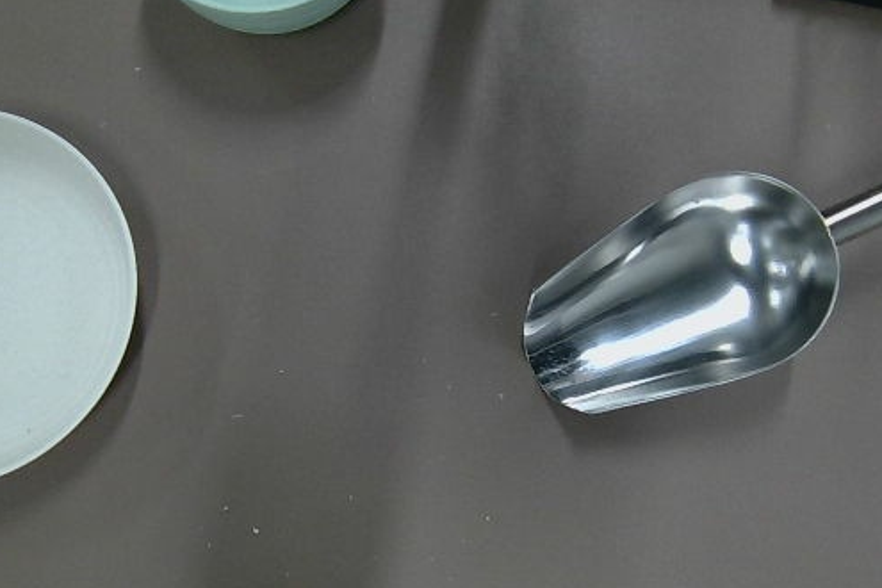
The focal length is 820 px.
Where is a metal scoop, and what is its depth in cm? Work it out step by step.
Pixel: (711, 285)
Endpoints: (732, 173), (792, 356)
Apparent size = √((792 − 732)² + (356 − 173)²) = 193 px
Physical size ≈ 9.1 cm
Distance = focal length × physical size ÷ apparent size = 820 × 9.1 ÷ 193 = 38.7 cm
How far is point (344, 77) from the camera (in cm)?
45.0
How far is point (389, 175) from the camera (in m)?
0.44
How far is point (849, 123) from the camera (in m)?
0.43
